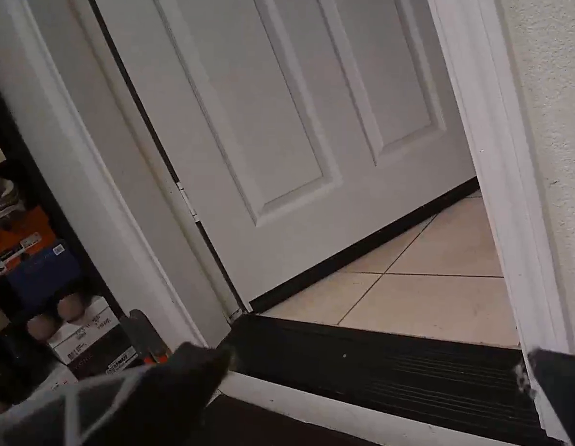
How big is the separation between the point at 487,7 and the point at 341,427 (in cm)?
81.8

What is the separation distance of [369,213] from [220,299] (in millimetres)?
444

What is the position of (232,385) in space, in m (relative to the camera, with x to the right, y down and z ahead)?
(-0.143, 0.400, 1.174)

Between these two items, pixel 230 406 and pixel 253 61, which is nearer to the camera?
pixel 253 61

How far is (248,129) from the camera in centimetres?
110.9

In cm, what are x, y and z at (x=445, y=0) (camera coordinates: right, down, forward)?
(13.1, -19.2, 38.1)

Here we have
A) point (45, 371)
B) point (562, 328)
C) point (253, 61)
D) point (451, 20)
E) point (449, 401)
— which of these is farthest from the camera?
point (45, 371)

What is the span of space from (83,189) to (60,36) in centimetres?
33.1

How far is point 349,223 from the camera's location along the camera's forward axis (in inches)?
48.71

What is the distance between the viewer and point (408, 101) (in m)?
1.230

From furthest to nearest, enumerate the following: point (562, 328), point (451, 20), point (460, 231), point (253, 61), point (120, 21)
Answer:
point (460, 231), point (253, 61), point (120, 21), point (562, 328), point (451, 20)

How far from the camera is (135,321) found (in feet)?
4.326

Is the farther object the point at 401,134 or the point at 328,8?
the point at 401,134

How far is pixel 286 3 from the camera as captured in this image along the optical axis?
42.49 inches

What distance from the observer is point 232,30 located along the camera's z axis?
3.457 ft

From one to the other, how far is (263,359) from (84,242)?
594mm

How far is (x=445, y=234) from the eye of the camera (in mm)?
1176

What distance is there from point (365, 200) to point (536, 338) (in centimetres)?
78.0

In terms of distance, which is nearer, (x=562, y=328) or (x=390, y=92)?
(x=562, y=328)

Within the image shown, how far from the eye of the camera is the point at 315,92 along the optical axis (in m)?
1.140

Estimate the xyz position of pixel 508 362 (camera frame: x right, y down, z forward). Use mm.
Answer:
(349, 226, 698)

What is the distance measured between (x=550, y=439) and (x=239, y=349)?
73.4 centimetres

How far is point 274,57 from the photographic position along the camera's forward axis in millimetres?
1094
